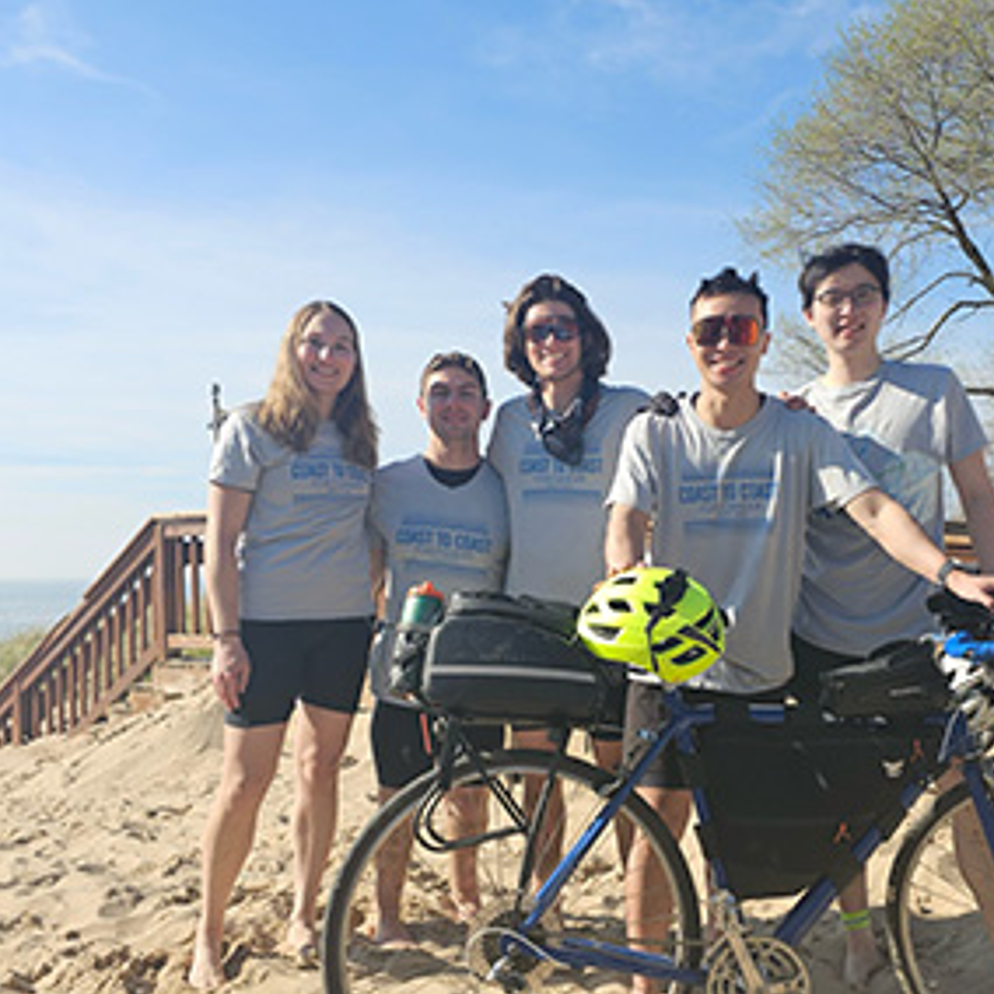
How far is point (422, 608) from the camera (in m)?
2.430
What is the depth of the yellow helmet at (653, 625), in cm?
227.3
